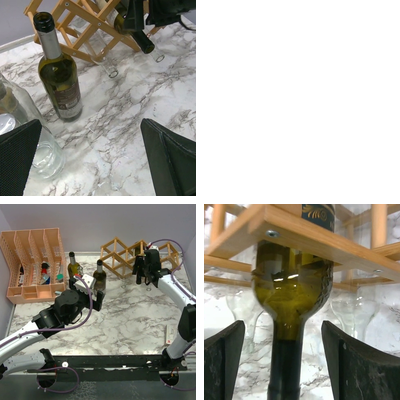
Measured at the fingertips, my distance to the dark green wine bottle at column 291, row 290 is 0.03 metres.
